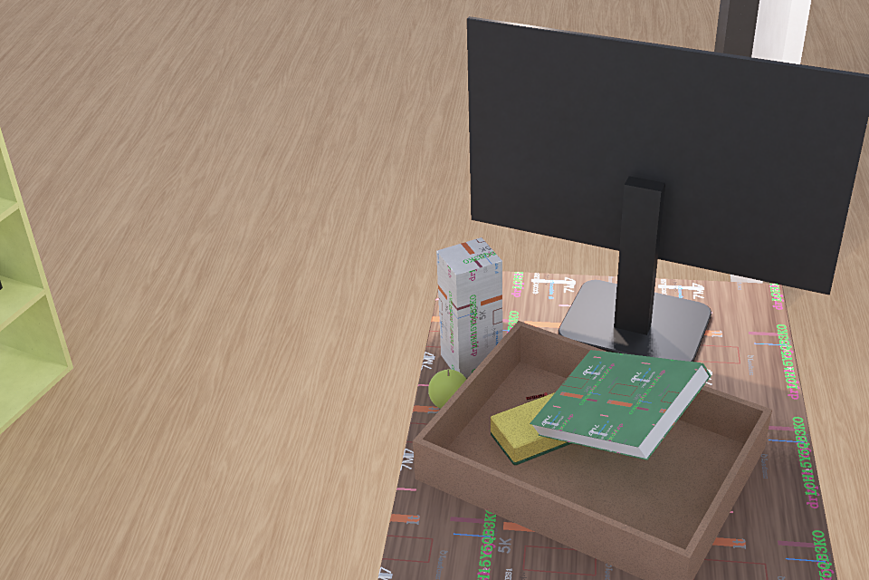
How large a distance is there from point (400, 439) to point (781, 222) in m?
1.473

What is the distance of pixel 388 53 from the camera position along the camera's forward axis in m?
4.671

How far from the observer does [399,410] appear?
2.984m

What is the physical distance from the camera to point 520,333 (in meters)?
1.754

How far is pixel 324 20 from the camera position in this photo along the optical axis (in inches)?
194.91

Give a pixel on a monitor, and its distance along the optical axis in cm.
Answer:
(662, 168), 166.1 cm

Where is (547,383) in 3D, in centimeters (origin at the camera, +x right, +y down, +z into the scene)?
(17.2, 14.3, 174.5)

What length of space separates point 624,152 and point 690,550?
1.939 feet

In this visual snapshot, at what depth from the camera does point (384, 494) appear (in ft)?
9.029

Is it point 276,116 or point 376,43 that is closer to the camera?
point 276,116

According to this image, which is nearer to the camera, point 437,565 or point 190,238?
point 437,565

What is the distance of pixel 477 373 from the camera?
1.662m

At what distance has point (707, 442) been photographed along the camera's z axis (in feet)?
5.359

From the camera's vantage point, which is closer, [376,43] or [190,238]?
[190,238]

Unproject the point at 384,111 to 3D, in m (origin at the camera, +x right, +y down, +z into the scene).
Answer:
(-0.188, -0.667, 4.275)

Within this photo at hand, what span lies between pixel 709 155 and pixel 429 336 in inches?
20.95

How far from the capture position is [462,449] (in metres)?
1.640

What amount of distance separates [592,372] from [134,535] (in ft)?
4.897
